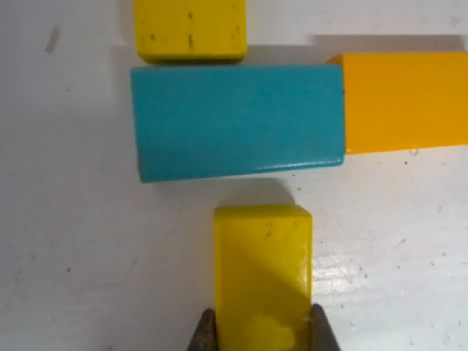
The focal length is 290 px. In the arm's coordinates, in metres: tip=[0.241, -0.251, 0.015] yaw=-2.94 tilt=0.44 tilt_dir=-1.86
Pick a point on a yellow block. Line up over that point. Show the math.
Yellow block: pixel (261, 236)
Going straight down, the gripper lands at: (255, 320)
Gap right in the image ~ -0.001 m
Gap up in the image ~ 0.031 m
Image right, in the arm's axes = (cos(yaw), sin(yaw)) = (cos(-2.94), sin(-2.94)) = (-0.980, -0.200)
Image up, in the arm's axes = (-sin(yaw), cos(yaw)) = (0.200, -0.980)
Move = gap right * image right + gap up * image up = -0.001 * (-0.980, -0.200) + 0.031 * (0.200, -0.980) = (0.007, -0.030) m
Target = tip + move = (0.241, -0.251) + (0.007, -0.030) = (0.248, -0.281) m
Length of the move = sqrt(0.007**2 + (-0.030)**2) = 0.031 m
Lined up to begin with (within 0.02 m)? 0.031 >= 0.02, so no
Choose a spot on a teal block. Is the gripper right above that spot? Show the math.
Teal block: pixel (220, 121)
Going straight down, the gripper lands at: (255, 320)
Gap right in the image ~ -0.011 m
Gap up in the image ~ 0.061 m
Image right, in the arm's axes = (cos(yaw), sin(yaw)) = (cos(-2.94), sin(-2.94)) = (-0.980, -0.200)
Image up, in the arm's axes = (-sin(yaw), cos(yaw)) = (0.200, -0.980)
Move = gap right * image right + gap up * image up = -0.011 * (-0.980, -0.200) + 0.061 * (0.200, -0.980) = (0.023, -0.058) m
Target = tip + move = (0.241, -0.251) + (0.023, -0.058) = (0.264, -0.309) m
Length of the move = sqrt(0.023**2 + (-0.058)**2) = 0.062 m
Lined up (within 0.02 m)? 0.062 >= 0.02, so no
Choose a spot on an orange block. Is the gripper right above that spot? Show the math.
Orange block: pixel (431, 99)
Going straight down, the gripper lands at: (255, 320)
Gap right in the image ~ 0.056 m
Gap up in the image ~ 0.067 m
Image right, in the arm's axes = (cos(yaw), sin(yaw)) = (cos(-2.94), sin(-2.94)) = (-0.980, -0.200)
Image up, in the arm's axes = (-sin(yaw), cos(yaw)) = (0.200, -0.980)
Move = gap right * image right + gap up * image up = 0.056 * (-0.980, -0.200) + 0.067 * (0.200, -0.980) = (-0.041, -0.077) m
Target = tip + move = (0.241, -0.251) + (-0.041, -0.077) = (0.200, -0.328) m
Length of the move = sqrt((-0.041)**2 + (-0.077)**2) = 0.087 m
Lined up (within 0.02 m)? 0.087 >= 0.02, so no
